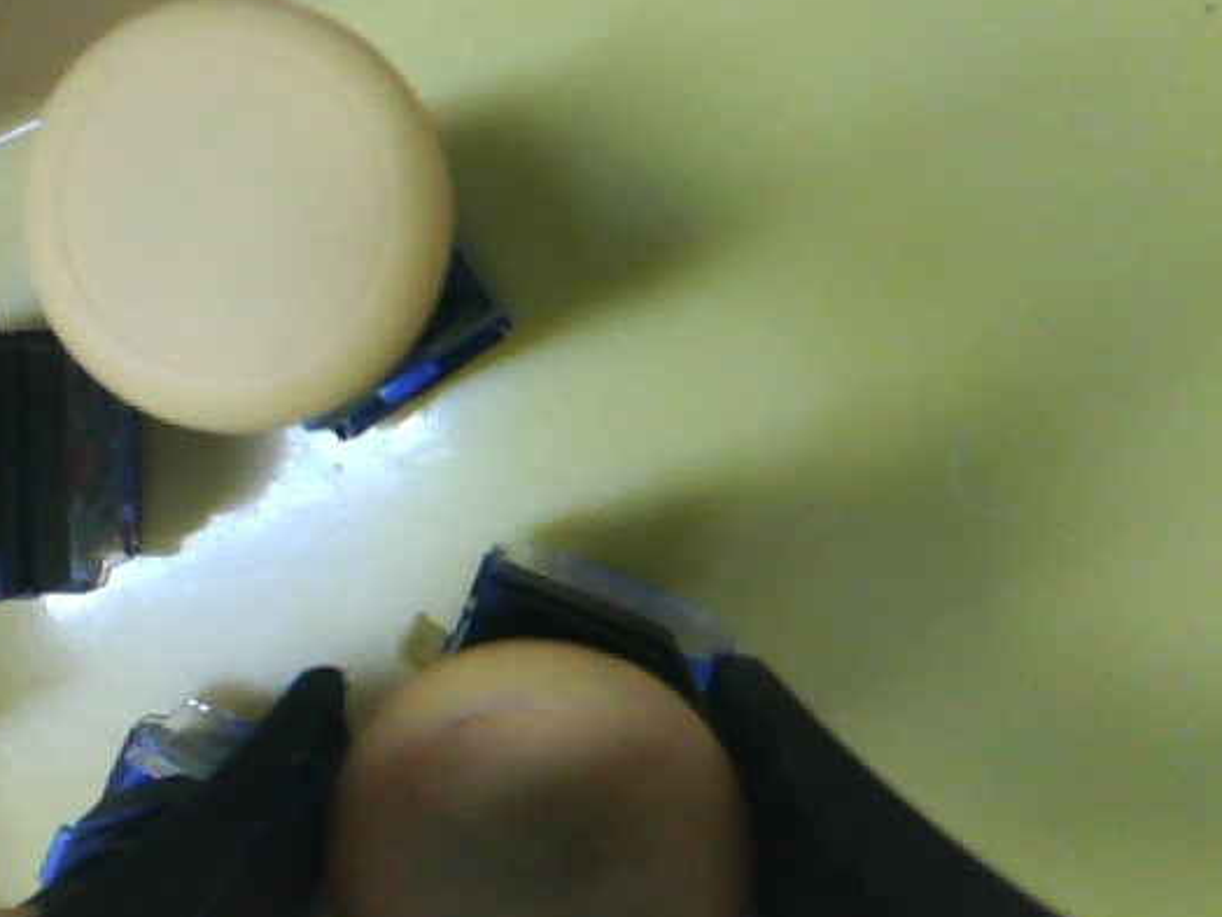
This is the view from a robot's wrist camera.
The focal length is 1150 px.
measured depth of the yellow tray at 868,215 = 17.6cm
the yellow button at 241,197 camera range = 10.2cm
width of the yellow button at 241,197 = 3.8cm
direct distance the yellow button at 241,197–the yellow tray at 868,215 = 10.7cm
